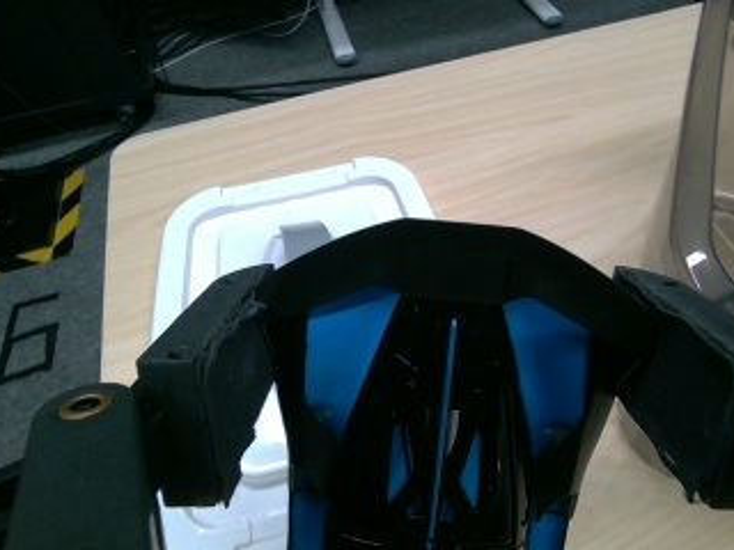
What distance separates pixel (26, 418) from the camera? A rough figure will do.
Answer:
0.9 m
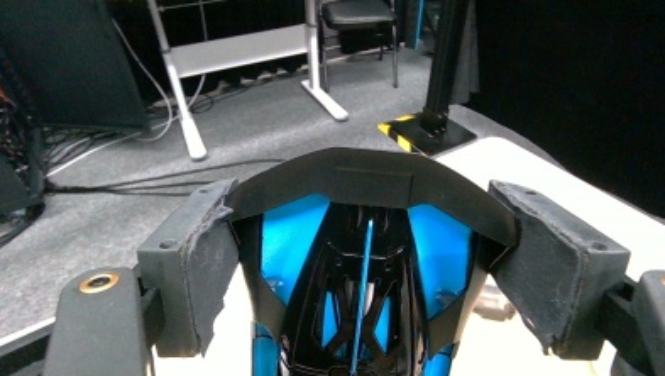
What distance separates pixel (329, 82) from the camera? A rough figure will do.
Answer:
2.2 m
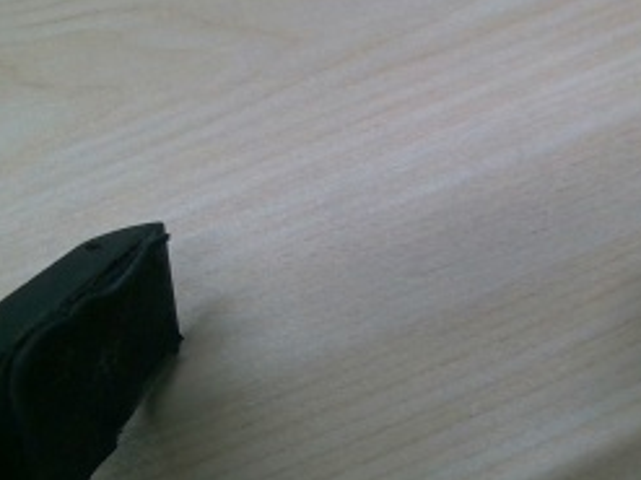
What distance separates pixel (499, 320) from the camera? A rough figure will do.
Answer:
0.1 m
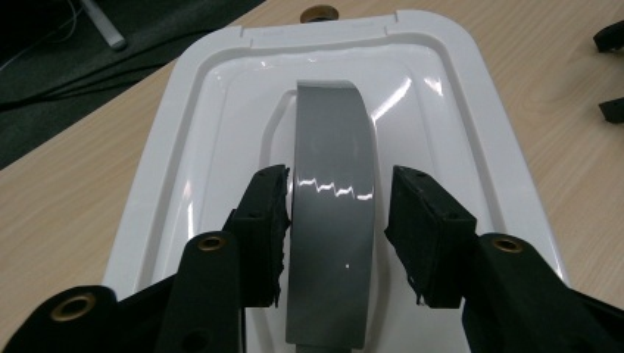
What distance separates pixel (604, 284) from the camera? A rough figure will do.
Answer:
0.2 m
